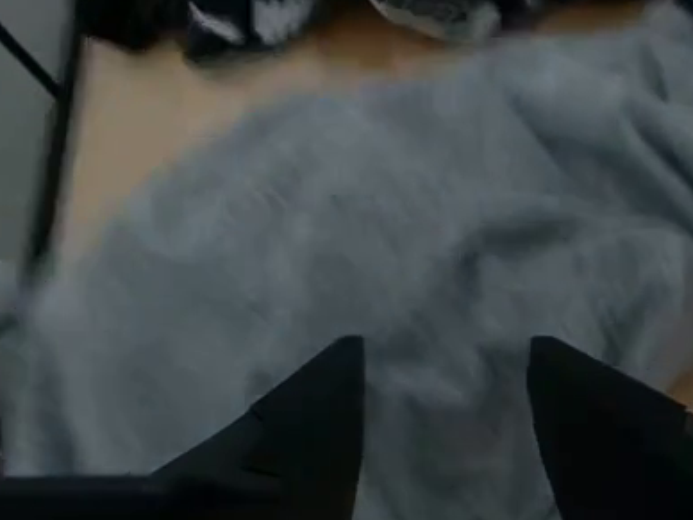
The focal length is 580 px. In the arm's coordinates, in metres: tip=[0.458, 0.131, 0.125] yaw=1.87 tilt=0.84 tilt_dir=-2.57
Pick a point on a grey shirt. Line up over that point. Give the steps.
Grey shirt: pixel (495, 206)
Where the gripper would land: (504, 433)
Gap right in the image ~ 0.005 m
Gap up in the image ~ 0.078 m
Image right, in the arm's axes = (cos(yaw), sin(yaw)) = (cos(1.87), sin(1.87)) = (-0.295, 0.956)
Image up, in the arm's axes = (-sin(yaw), cos(yaw)) = (-0.956, -0.295)
Move = gap right * image right + gap up * image up = 0.005 * (-0.295, 0.956) + 0.078 * (-0.956, -0.295) = (-0.076, -0.018) m
Goal = tip + move = (0.458, 0.131) + (-0.076, -0.018) = (0.382, 0.113) m
Length of the move = sqrt((-0.076)**2 + (-0.018)**2) = 0.078 m
Already lined up (within 0.02 m)? 0.078 >= 0.02, so no
